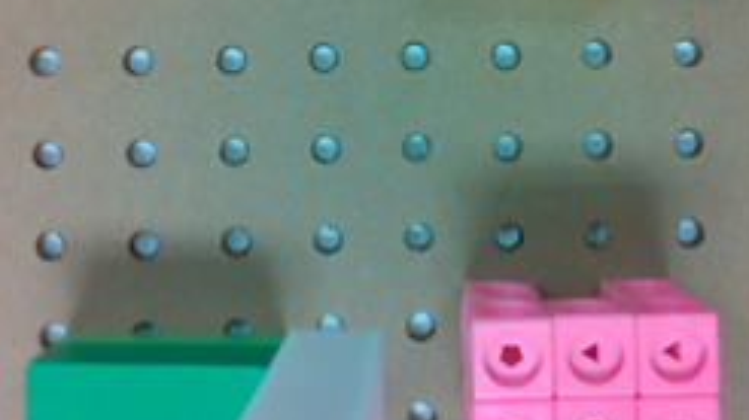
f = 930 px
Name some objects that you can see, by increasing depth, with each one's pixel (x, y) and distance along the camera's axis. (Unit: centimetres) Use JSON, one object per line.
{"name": "pink cube block", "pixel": [595, 339], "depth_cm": 22.3}
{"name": "pink cube block", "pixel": [677, 339], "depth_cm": 22.4}
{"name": "pink cube block", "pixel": [509, 351], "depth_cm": 22.9}
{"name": "pink cube block", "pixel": [513, 290], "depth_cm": 25.2}
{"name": "pink cube block", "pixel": [643, 287], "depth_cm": 25.3}

